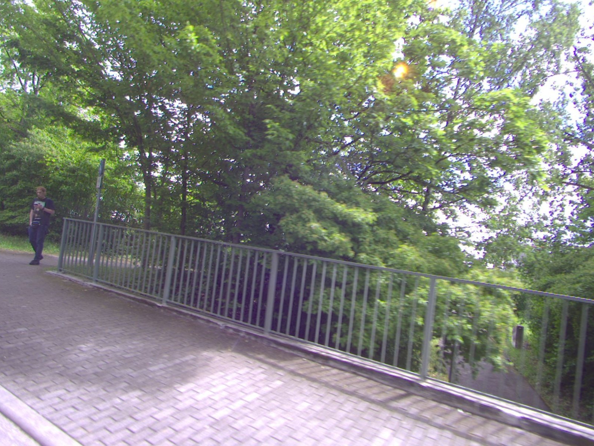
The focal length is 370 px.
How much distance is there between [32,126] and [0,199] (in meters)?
3.36

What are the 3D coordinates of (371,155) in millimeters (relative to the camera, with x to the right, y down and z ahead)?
(1660, -1431, 8207)

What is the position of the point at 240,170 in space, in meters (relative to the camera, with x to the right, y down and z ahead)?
(-1.15, -1.03, 7.46)

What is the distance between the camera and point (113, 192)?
45.2 ft

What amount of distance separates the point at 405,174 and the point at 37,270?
8691mm

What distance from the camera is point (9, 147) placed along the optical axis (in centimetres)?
1353

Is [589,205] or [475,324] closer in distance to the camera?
[475,324]

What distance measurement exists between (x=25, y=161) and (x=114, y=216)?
3.45 meters

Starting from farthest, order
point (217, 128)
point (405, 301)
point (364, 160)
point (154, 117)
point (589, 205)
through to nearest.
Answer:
point (589, 205), point (364, 160), point (154, 117), point (217, 128), point (405, 301)

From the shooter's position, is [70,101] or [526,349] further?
[526,349]

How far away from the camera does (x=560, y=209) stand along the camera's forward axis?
21996 millimetres

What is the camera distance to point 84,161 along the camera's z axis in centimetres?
1268

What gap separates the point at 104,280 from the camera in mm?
8314

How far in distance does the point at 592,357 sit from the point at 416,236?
9593mm

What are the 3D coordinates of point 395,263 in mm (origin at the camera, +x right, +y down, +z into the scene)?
(1436, 570, 5290)

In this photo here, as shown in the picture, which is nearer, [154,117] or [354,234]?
[354,234]

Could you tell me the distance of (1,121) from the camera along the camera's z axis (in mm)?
13542

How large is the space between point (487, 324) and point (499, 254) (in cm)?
385

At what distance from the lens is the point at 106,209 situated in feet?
47.5

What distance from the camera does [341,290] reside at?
595 cm

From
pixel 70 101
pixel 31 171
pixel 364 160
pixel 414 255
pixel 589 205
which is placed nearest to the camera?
pixel 414 255

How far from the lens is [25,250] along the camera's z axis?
11420mm

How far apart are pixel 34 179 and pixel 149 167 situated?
28.7 feet
